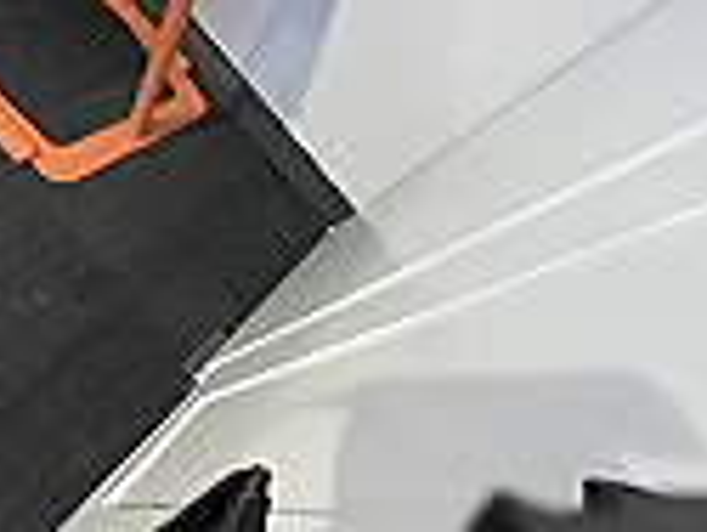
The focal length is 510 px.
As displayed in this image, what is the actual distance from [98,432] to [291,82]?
2.571ft

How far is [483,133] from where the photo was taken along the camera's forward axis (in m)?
0.91

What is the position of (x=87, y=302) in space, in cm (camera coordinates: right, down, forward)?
(-45.1, 6.2, 83.4)

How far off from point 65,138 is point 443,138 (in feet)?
2.34

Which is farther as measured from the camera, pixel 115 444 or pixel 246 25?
pixel 246 25

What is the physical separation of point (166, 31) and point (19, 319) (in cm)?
51.3

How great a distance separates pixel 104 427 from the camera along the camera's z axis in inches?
30.98

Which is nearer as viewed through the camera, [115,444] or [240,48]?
[115,444]

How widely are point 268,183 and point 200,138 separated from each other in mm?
181

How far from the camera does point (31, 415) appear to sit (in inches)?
28.69

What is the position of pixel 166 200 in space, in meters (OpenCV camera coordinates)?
(-0.373, -0.130, 0.996)

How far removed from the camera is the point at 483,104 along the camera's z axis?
948 mm

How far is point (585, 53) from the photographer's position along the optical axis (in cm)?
82.9

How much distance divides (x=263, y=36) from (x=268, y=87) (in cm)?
10.7

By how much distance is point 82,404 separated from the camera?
30.60 inches

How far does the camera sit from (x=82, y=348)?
805mm

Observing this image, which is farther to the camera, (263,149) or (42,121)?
(263,149)

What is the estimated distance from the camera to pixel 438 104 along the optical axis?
3.230 ft

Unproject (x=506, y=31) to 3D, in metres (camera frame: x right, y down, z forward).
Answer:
(0.251, -0.388, 0.860)

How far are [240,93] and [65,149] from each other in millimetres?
421

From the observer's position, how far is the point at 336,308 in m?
0.65
